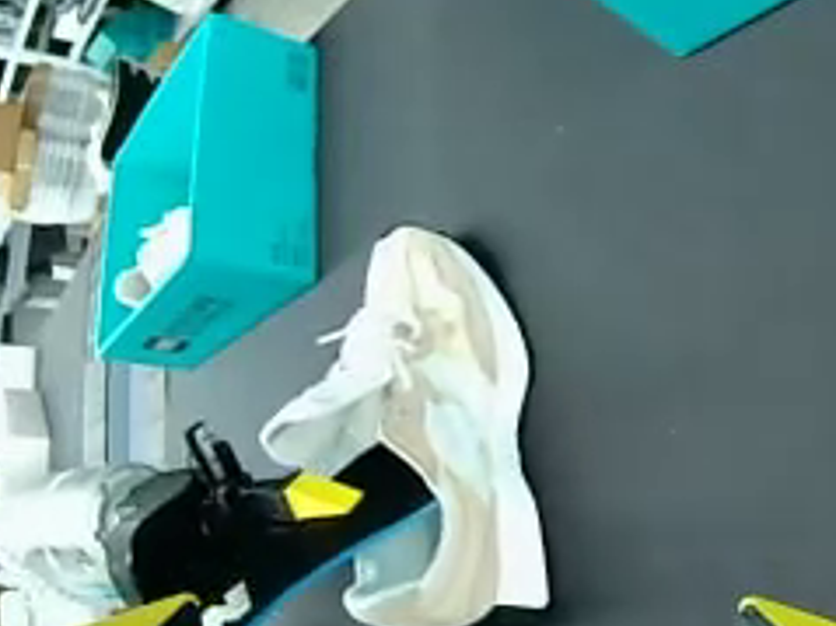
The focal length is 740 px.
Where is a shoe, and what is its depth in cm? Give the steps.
Location: (428, 382)
Opposite edges: (264, 445), (514, 424)
Apparent span = √((514 − 264)² + (445 − 424)²) = 251 px
True span ≈ 16.0 cm
Depth = focal length × true span / apparent span = 740 × 16.0 / 251 = 47.2 cm
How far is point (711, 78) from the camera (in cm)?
39.9
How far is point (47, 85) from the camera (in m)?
2.62
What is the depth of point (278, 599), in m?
0.46
